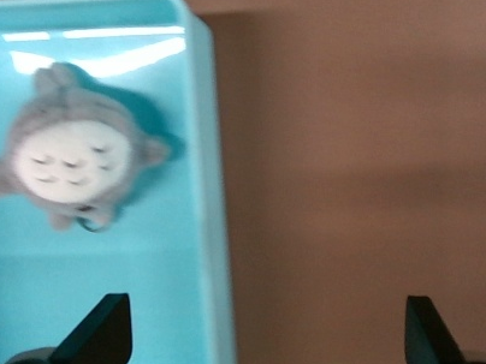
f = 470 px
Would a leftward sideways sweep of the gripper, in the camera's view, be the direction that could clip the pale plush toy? yes
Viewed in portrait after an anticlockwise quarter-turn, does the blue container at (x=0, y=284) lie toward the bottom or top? bottom
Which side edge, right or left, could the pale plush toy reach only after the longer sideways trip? right
